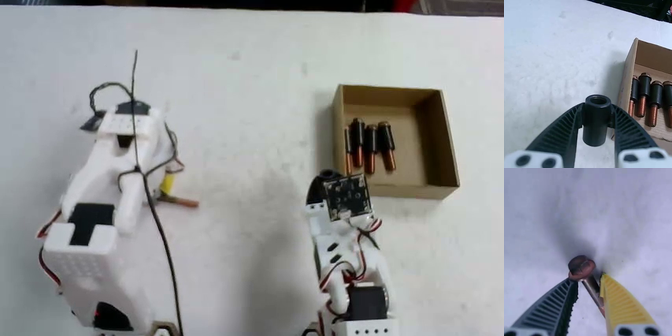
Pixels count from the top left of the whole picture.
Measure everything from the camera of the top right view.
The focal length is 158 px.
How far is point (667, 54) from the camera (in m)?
0.261
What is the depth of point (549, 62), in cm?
25.3
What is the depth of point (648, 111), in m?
0.228
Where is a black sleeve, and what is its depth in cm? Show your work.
Location: (594, 132)
Edges: (598, 95), (598, 146)
Size in the image = 146 - 95 = 51 px
Real size ≈ 4.4 cm
Distance = focal length × real size / size in the image = 158 × 4.4 / 51 = 13.6 cm
